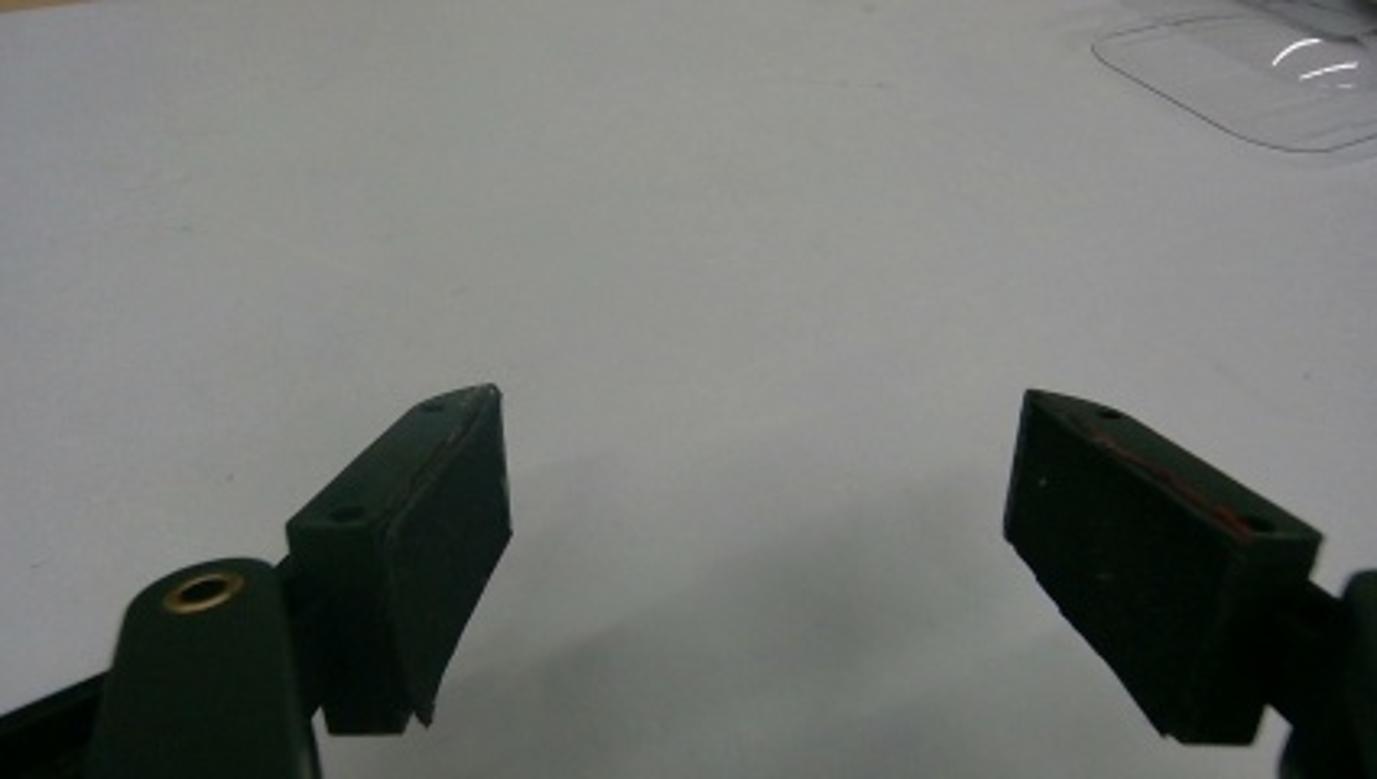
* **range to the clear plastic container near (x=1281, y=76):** 26.3 centimeters.
